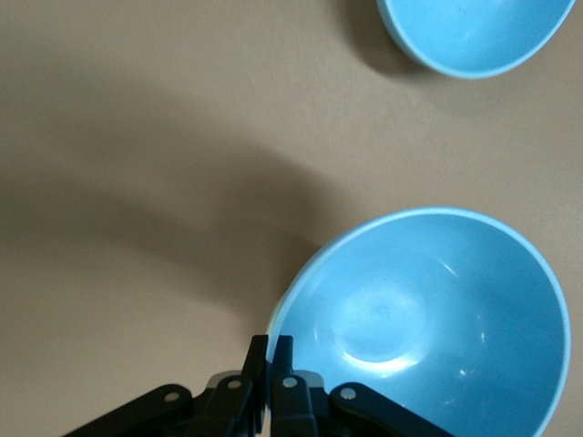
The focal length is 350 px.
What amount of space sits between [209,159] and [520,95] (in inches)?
10.28

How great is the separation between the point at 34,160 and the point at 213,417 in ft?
0.825

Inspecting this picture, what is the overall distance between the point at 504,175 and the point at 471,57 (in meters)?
0.121

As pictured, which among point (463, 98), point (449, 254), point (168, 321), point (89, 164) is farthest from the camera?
point (168, 321)

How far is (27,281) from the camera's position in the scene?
28.1 centimetres

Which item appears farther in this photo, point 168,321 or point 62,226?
point 168,321

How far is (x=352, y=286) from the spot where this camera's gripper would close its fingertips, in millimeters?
52

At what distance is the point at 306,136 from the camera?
10.92 inches

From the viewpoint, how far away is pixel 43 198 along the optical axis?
0.862ft

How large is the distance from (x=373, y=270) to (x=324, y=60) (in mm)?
168

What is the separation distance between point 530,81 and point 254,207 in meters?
0.250

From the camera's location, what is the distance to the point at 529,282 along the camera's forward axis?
146 mm

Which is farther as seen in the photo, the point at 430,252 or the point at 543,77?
the point at 543,77

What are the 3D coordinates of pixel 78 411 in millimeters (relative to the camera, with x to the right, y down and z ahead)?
(-202, 178, 328)

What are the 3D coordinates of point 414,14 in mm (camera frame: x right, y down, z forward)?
(83, -145, 244)

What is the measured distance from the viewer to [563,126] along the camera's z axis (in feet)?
1.007

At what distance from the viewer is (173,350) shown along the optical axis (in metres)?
0.322

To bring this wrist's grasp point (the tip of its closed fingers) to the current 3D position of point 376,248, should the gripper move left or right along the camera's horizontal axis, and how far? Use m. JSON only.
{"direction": "right", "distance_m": 0.050}

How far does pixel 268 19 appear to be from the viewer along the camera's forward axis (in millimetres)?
247

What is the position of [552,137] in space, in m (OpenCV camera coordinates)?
(0.228, -0.075, 0.309)

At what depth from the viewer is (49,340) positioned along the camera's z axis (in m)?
0.301

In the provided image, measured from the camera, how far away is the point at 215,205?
284 millimetres

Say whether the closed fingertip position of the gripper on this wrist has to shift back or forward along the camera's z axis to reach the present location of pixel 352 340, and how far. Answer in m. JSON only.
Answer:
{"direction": "forward", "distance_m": 0.023}

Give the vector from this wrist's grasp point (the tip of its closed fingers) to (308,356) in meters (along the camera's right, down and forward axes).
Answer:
(0.017, 0.005, 0.012)

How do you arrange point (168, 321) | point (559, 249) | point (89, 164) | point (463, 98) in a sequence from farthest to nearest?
1. point (559, 249)
2. point (168, 321)
3. point (463, 98)
4. point (89, 164)

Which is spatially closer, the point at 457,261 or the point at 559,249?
the point at 457,261

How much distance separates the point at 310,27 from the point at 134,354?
31.0 centimetres
